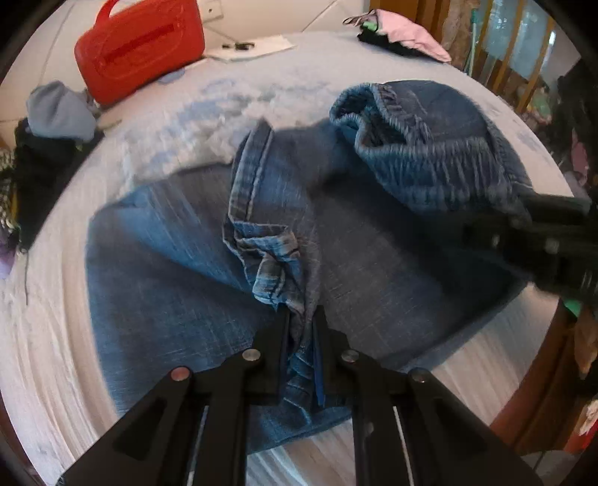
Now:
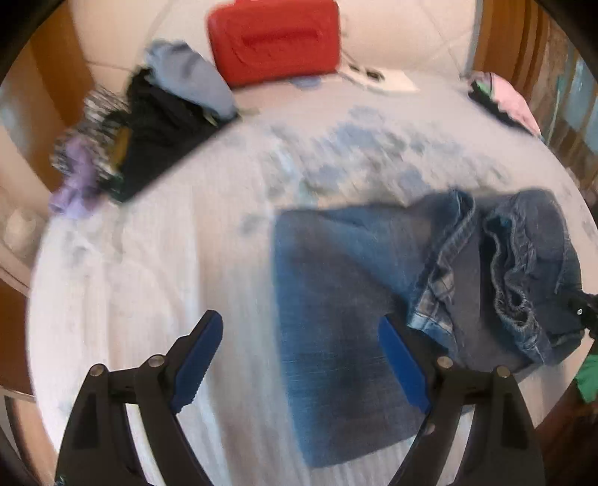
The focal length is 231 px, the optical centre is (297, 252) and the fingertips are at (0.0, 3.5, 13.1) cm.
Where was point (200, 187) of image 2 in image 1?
[67, 215]
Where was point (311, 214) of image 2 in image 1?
[110, 208]
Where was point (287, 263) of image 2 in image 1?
[87, 265]
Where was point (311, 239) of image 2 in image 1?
[107, 234]
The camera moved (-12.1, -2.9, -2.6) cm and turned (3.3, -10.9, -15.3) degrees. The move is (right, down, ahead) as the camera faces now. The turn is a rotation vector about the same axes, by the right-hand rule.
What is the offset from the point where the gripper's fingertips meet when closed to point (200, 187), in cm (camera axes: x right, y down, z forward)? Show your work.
Same point in image 1: (67, 215)
Lens distortion: too large to triangulate
Estimated depth ≈ 27.1 cm
Right of the camera ≈ -12.6 cm
Down from the camera ≈ -8.4 cm
Offset = (right, down, depth) − fingertips = (-12.6, -8.4, 27.1) − (0.0, 3.5, 13.1) = (-12.6, -11.9, 14.0) cm
Between the fingers? no
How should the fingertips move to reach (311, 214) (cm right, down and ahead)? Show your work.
Same point in image 1: (110, 208)
Lens distortion: too large to triangulate
Estimated depth ≈ 18.4 cm
Right of the camera = (x − centre x) × depth / focal length = (311 − 297) × 18.4 / 231 = 1.1 cm
Down from the camera = (y − centre y) × depth / focal length = (214 − 252) × 18.4 / 231 = -3.0 cm
Offset = (right, down, depth) − fingertips = (1.1, -3.0, 18.4) − (0.0, 3.5, 13.1) = (1.1, -6.5, 5.3) cm
Between the fingers? no
